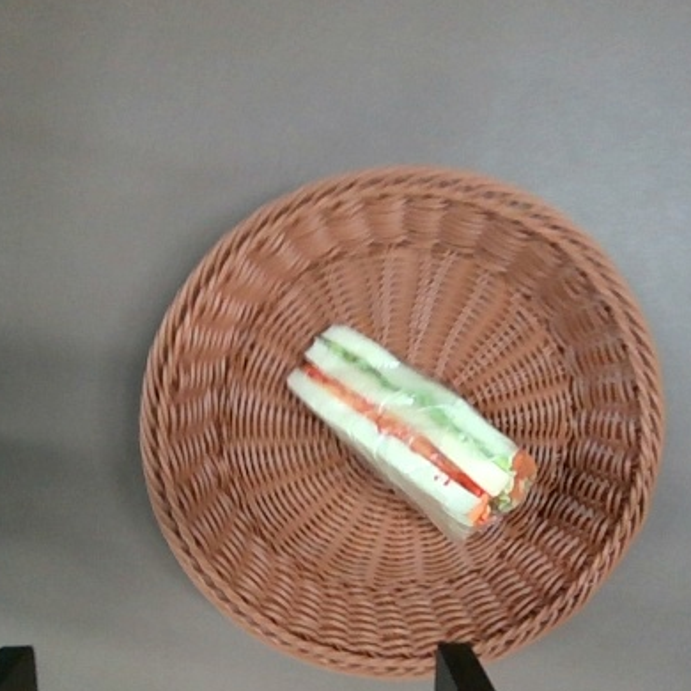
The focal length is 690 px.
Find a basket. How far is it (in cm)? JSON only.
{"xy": [264, 525], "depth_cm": 44.3}
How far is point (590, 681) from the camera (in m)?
0.48
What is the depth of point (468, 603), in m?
0.43
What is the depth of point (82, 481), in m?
0.45
